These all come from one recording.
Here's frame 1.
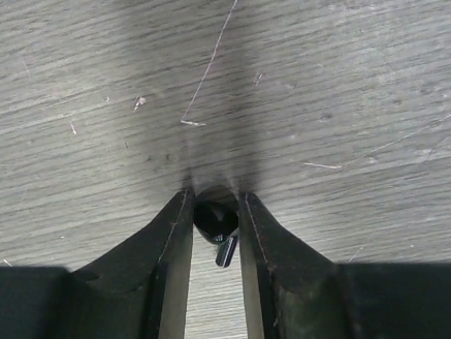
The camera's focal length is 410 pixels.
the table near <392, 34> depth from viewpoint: 11.3 cm.
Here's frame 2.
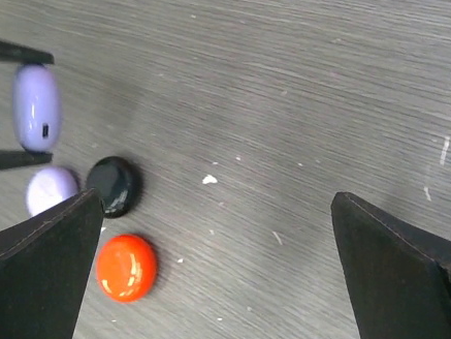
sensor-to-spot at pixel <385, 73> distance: 25.1 cm.
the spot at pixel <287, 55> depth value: 28.0 cm.
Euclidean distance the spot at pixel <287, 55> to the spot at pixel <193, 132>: 8.9 cm.
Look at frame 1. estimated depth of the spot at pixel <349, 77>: 12.1 cm.
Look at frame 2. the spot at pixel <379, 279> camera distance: 10.7 cm.
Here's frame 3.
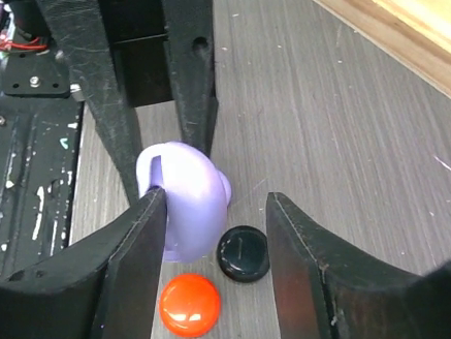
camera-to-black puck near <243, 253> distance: 34.5 cm.
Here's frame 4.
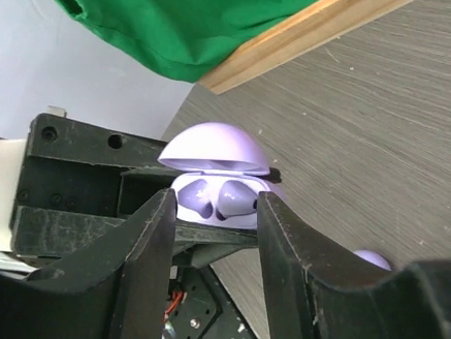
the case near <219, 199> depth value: 16.0 cm.
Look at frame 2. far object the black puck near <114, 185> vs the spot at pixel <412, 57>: The black puck near <114, 185>.
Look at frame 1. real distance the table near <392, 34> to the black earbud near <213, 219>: 8.4 cm.
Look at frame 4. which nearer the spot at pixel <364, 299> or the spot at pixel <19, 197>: The spot at pixel <364, 299>.
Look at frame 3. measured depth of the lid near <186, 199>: 14.6 cm.
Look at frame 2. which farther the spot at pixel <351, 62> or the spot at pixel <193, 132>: The spot at pixel <193, 132>.
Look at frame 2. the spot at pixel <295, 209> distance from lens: 26.7 cm.
